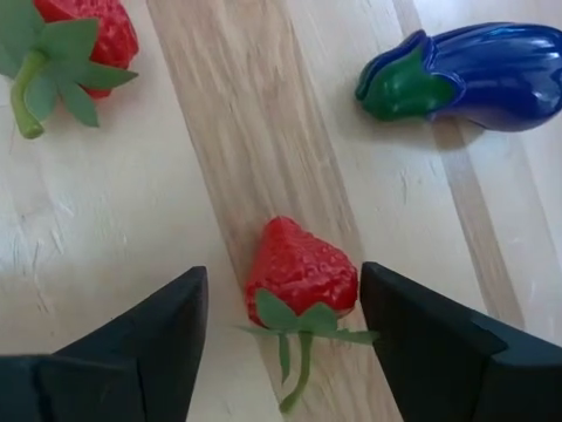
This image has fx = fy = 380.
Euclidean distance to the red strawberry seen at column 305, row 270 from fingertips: 15 millimetres
